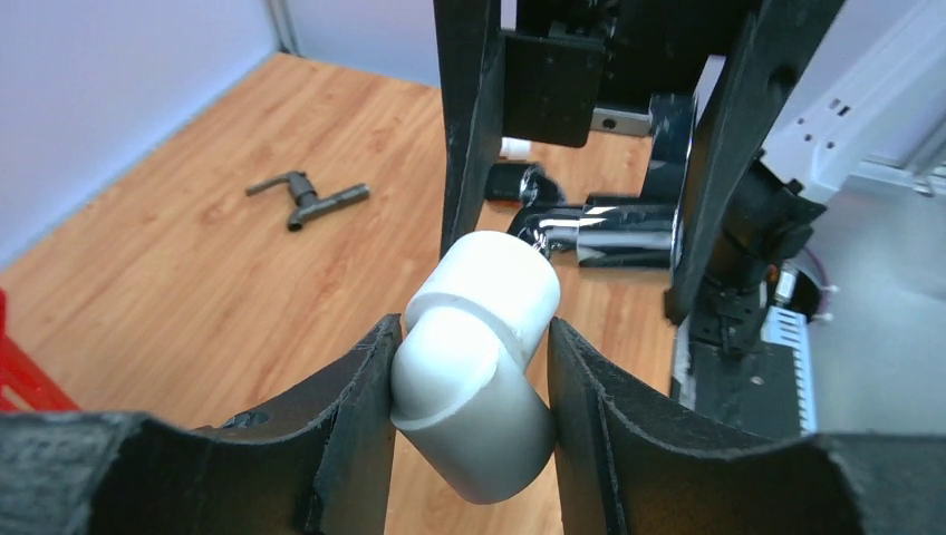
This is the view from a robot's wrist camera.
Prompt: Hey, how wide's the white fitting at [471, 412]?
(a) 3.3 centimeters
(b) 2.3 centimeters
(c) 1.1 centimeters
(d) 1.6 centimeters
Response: (a)

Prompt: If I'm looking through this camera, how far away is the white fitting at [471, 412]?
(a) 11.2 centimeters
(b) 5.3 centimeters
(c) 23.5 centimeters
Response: (a)

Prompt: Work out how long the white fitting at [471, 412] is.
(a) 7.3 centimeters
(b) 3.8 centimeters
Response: (a)

